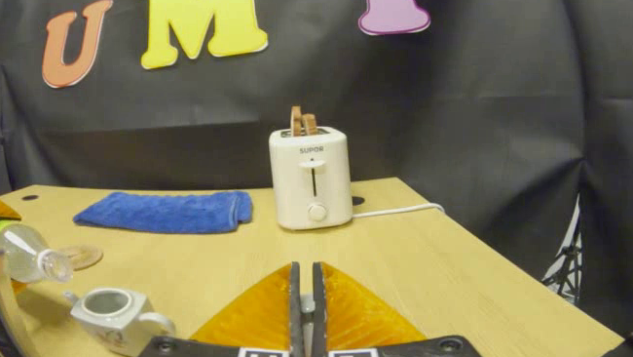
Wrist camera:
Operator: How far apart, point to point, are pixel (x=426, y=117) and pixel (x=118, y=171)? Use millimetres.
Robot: ~799 millimetres
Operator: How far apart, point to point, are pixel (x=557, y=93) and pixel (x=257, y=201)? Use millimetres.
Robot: ~711 millimetres
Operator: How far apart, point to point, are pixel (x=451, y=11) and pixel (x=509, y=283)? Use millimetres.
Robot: ~608 millimetres
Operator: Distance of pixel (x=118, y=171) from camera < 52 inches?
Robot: Yes
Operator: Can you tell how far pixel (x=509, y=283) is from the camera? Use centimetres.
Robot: Approximately 27.3 centimetres.
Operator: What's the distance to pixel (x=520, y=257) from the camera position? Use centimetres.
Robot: Its depth is about 62.2 centimetres.
